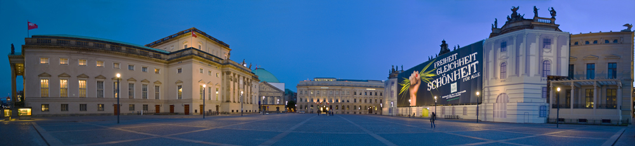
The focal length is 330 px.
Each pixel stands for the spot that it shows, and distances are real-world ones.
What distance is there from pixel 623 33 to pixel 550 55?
9.63m

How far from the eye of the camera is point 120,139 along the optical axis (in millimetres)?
14055

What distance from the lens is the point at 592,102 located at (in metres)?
38.8

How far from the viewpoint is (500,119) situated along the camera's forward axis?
38.5 m

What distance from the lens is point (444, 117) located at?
52781mm

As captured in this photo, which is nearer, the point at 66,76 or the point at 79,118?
the point at 79,118

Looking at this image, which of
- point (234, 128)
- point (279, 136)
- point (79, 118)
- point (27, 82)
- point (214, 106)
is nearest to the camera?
point (279, 136)

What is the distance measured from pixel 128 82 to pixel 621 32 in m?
68.0

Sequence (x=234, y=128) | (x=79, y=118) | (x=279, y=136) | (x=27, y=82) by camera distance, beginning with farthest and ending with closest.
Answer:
1. (x=27, y=82)
2. (x=79, y=118)
3. (x=234, y=128)
4. (x=279, y=136)

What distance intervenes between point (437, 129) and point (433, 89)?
113 feet

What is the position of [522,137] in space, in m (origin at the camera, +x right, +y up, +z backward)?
(11.27, -3.54, -17.89)

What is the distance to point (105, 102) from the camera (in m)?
50.1

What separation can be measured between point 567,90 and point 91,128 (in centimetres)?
4882

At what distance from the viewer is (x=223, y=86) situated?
66500mm

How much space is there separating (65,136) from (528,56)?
41.6m

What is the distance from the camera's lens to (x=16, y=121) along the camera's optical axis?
2820cm

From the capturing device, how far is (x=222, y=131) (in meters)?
18.6

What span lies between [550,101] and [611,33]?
11.3 m

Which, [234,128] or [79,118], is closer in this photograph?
[234,128]

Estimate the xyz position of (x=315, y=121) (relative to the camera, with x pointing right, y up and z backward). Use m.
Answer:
(-0.17, -5.25, -35.22)

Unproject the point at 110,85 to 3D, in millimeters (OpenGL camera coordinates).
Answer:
(-32238, -1925, -50688)

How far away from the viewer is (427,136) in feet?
57.2

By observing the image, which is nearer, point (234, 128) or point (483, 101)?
point (234, 128)
